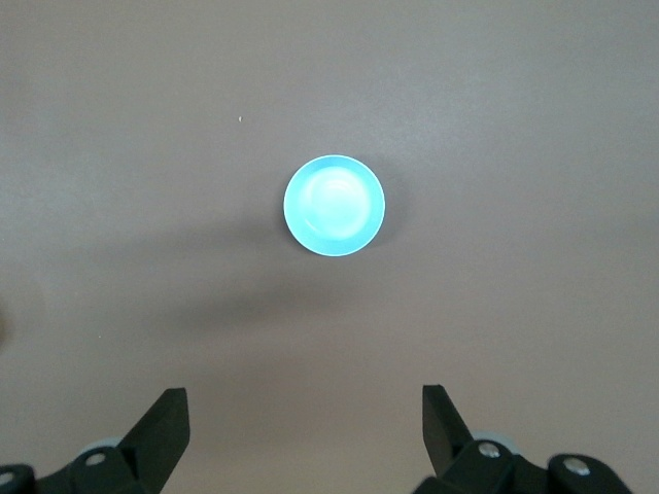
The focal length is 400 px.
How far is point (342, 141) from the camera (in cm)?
50.0
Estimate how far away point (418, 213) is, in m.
0.515
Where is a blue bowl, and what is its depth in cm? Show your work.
Position in the image: (334, 205)
Endpoints: (283, 206), (385, 206)
Size in the image = 385 − 283 = 102 px
True size ≈ 12.5 cm
Depth = focal length × true size ÷ size in the image = 400 × 12.5 ÷ 102 = 49.0 cm
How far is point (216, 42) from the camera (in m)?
0.481
